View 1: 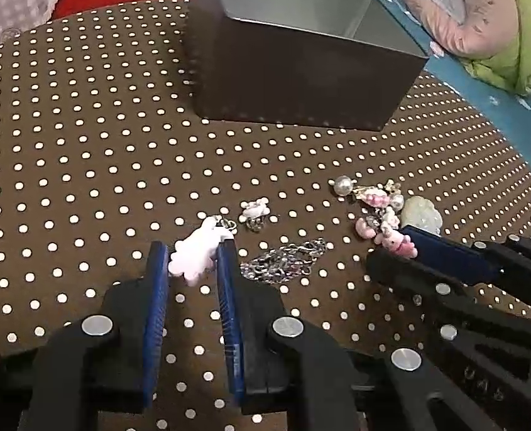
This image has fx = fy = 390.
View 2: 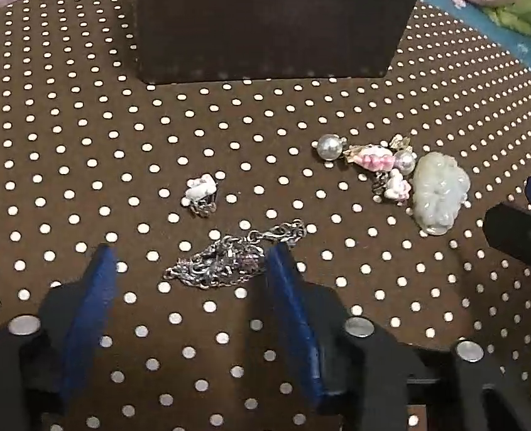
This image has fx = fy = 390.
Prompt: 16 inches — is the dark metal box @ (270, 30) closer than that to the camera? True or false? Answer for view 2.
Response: True.

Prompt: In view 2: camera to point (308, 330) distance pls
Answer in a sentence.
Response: The camera sees point (308, 330) at a depth of 3.2 inches.

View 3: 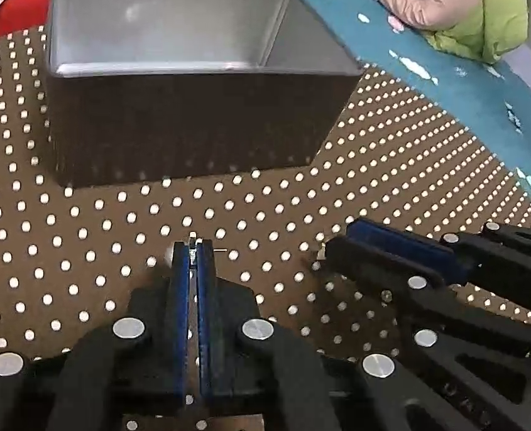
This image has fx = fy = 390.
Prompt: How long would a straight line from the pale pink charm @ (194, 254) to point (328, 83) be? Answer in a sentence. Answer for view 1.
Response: The estimated distance from point (328, 83) to the pale pink charm @ (194, 254) is 5.5 inches.

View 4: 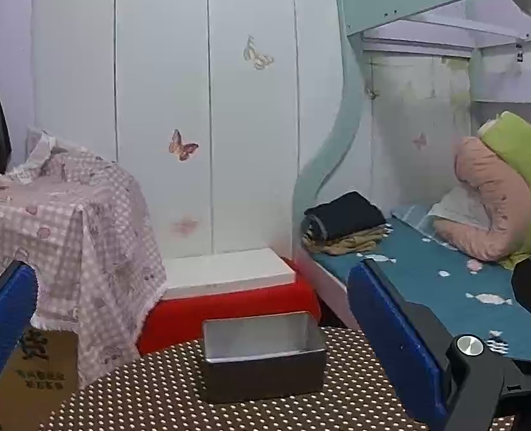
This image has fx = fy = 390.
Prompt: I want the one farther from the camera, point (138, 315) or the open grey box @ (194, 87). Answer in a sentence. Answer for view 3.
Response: Comparing how far point (138, 315) and the open grey box @ (194, 87) are from the camera, the farther is the open grey box @ (194, 87).

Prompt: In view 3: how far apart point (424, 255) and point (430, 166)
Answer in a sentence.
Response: Measured point to point, point (424, 255) and point (430, 166) are 5.3 inches apart.

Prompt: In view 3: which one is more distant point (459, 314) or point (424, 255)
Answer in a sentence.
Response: Between point (459, 314) and point (424, 255), the one lying at greater depth is point (424, 255).

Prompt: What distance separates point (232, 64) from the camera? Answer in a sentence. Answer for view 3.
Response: Measured from the camera, point (232, 64) is 9.8 inches away.

